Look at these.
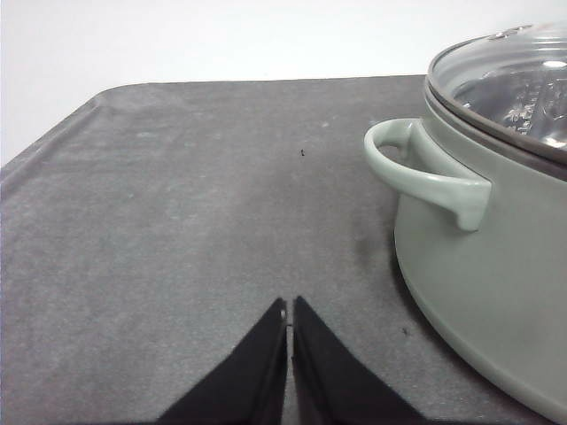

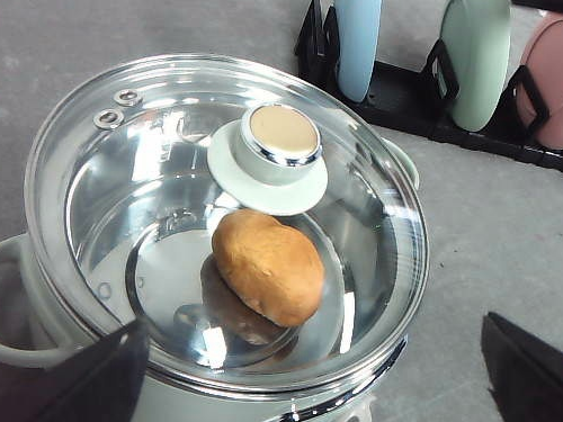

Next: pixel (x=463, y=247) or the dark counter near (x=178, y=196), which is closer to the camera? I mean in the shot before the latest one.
Pixel (x=463, y=247) is nearer the lens.
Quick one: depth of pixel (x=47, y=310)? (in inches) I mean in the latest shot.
Approximately 10.3in.
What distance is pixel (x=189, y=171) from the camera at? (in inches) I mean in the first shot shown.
The camera is 17.7in from pixel (x=189, y=171).
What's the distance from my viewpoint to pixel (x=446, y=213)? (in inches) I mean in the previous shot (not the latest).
It's roughly 7.5in from the lens.
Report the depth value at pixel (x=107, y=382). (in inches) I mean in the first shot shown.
9.4in from the camera.
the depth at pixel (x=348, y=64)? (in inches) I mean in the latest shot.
Roughly 21.5in.
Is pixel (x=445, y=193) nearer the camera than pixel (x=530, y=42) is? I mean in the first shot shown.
yes
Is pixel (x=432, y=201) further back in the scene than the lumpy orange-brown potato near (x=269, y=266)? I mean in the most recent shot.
yes
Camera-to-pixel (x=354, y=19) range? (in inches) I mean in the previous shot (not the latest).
Somewhere near 26.1in.
